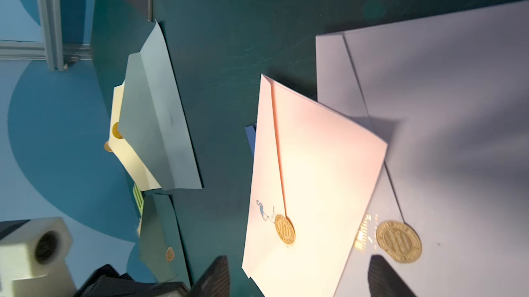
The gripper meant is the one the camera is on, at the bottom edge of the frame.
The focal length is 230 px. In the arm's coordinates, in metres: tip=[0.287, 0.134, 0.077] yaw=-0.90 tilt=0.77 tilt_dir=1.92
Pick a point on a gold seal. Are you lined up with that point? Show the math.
Gold seal: at (398, 239)
Where the gripper would land if it went straight down: (372, 205)
Offset right in the image ~ 0.017 m
Offset up in the image ~ -0.015 m
Image right, in the arm's axes = (cos(yaw), sin(yaw)) = (cos(-0.90), sin(-0.90)) = (0.622, -0.783)
Image up, in the arm's axes = (-sin(yaw), cos(yaw)) = (0.783, 0.622)
Move = offset right * image right + offset up * image up = 0.017 * (0.622, -0.783) + (-0.015) * (0.783, 0.622) = (-0.001, -0.023) m
New position = tip + move = (0.287, 0.134) + (-0.001, -0.023) = (0.286, 0.111) m
Distance to move = sqrt((-0.001)**2 + (-0.023)**2) = 0.023 m
Lined up (within 0.02 m)? 0.023 >= 0.02, so no
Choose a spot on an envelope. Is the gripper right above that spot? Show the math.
Envelope: at (317, 154)
Where the gripper would land if it went straight down: (372, 205)
Offset right in the image ~ -0.043 m
Offset up in the image ~ 0.021 m
Image right, in the arm's axes = (cos(yaw), sin(yaw)) = (cos(-0.90), sin(-0.90)) = (0.622, -0.783)
Image up, in the arm's axes = (-sin(yaw), cos(yaw)) = (0.783, 0.622)
Move = offset right * image right + offset up * image up = -0.043 * (0.622, -0.783) + 0.021 * (0.783, 0.622) = (-0.010, 0.047) m
New position = tip + move = (0.287, 0.134) + (-0.010, 0.047) = (0.277, 0.181) m
Distance to move = sqrt((-0.010)**2 + 0.047**2) = 0.048 m
Lined up (within 0.02 m)? 0.048 >= 0.02, so no
